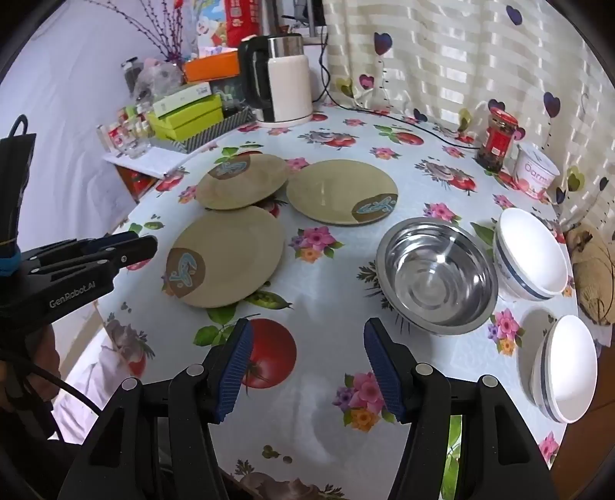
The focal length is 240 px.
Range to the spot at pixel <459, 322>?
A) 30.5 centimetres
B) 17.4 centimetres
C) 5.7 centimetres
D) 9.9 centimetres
B
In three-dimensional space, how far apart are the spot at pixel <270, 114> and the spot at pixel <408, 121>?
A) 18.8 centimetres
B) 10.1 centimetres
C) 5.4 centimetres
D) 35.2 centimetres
D
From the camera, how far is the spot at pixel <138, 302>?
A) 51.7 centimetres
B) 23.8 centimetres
B
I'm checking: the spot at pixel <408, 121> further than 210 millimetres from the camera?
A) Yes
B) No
A
